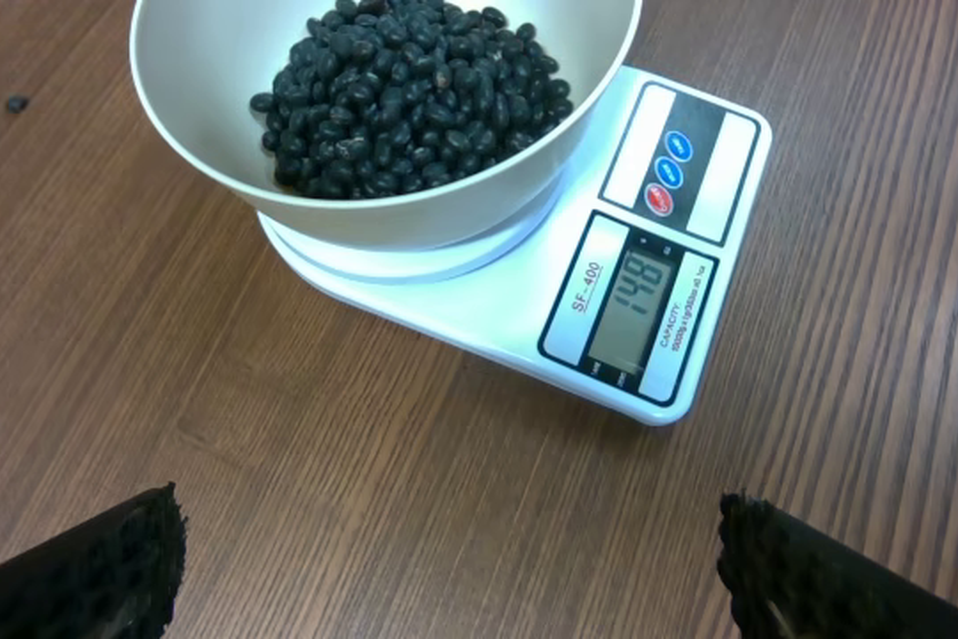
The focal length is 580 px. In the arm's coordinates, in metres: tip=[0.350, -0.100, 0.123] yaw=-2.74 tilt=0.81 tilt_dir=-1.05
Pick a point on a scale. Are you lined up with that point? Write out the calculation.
Scale: pixel (579, 295)
Where the gripper would land if it went straight down: (505, 528)
Gap right in the image ≈ 0.032 m
Gap up in the image ≈ 0.088 m
Image right, in the arm's axes = (cos(yaw), sin(yaw)) = (cos(-2.74), sin(-2.74)) = (-0.920, -0.391)
Image up, in the arm's axes = (-sin(yaw), cos(yaw)) = (0.391, -0.920)
Move = gap right · image right + gap up · image up = 0.032 · (-0.920, -0.391) + 0.088 · (0.391, -0.920) = (0.005, -0.093) m
Target = tip + move = (0.350, -0.100) + (0.005, -0.093) = (0.355, -0.193) m
Length of the move = √(0.005² + (-0.093)²) = 0.093 m
Lined up (within 0.02 m)? 0.093 ≥ 0.02, so no
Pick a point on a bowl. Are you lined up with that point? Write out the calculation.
Bowl: pixel (212, 45)
Where the gripper would land if it went straight down: (505, 528)
Gap right in the image ≈ -0.107 m
Gap up in the image ≈ 0.175 m
Image right, in the arm's axes = (cos(yaw), sin(yaw)) = (cos(-2.74), sin(-2.74)) = (-0.920, -0.391)
Image up, in the arm's axes = (-sin(yaw), cos(yaw)) = (0.391, -0.920)
Move = gap right · image right + gap up · image up = -0.107 · (-0.920, -0.391) + 0.175 · (0.391, -0.920) = (0.167, -0.119) m
Target = tip + move = (0.350, -0.100) + (0.167, -0.119) = (0.517, -0.219) m
Length of the move = √(0.167² + (-0.119)²) = 0.205 m
Lined up (within 0.02 m)? 0.205 ≥ 0.02, so no
